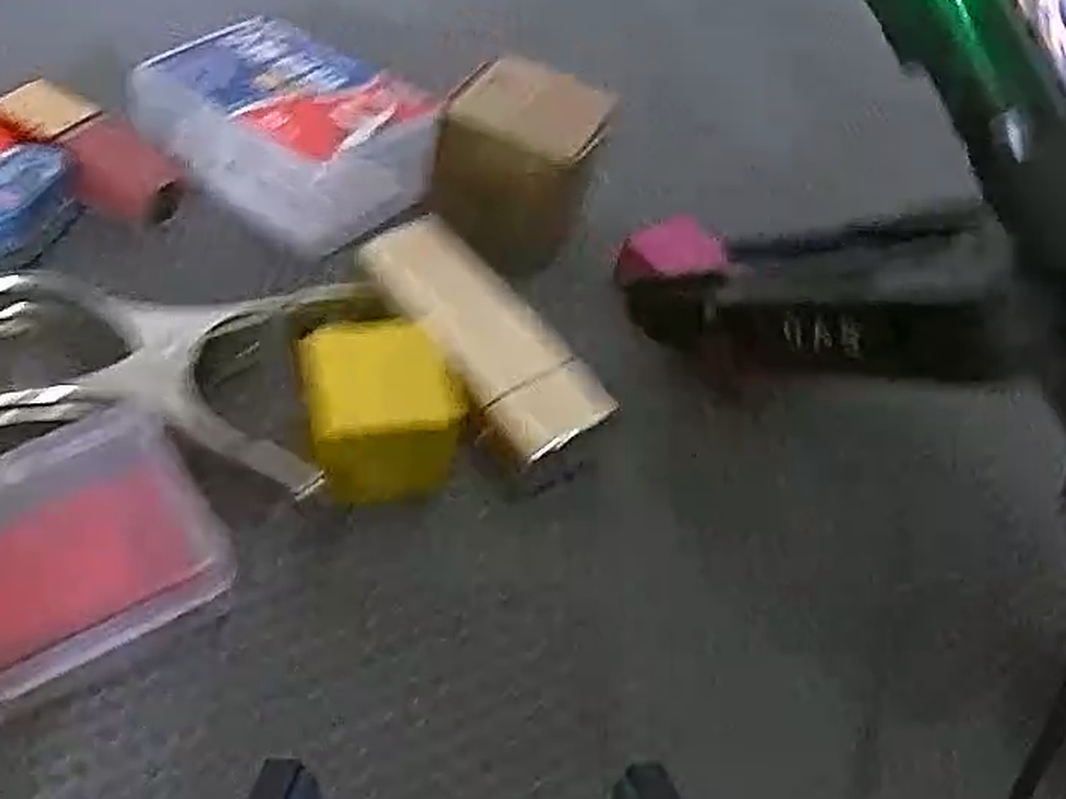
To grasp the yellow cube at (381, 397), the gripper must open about 0.039 m.
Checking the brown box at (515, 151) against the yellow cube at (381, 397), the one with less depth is the yellow cube.
